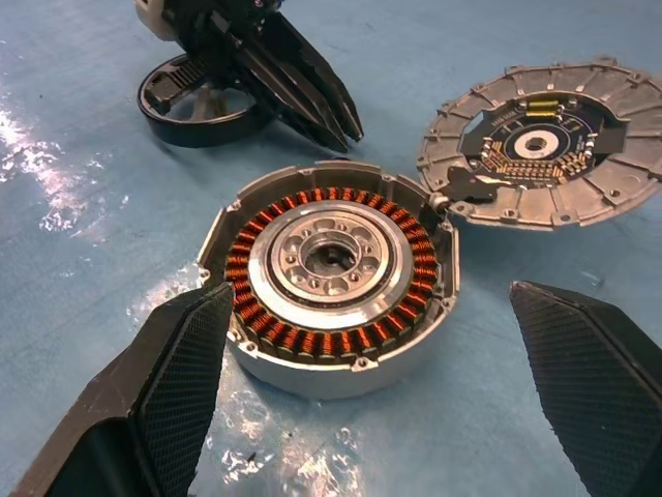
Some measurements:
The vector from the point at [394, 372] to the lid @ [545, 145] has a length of 11.1 cm.
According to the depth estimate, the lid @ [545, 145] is 16.6 cm from the camera.
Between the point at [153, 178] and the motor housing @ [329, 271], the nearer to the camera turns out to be the motor housing @ [329, 271].
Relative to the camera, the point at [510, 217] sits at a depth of 14.6 cm.
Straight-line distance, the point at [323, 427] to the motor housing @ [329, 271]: 5.7 cm.
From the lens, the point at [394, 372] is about 13.3 cm away.
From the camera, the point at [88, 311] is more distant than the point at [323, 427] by 3.3 cm.
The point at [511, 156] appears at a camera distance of 17.0 cm.
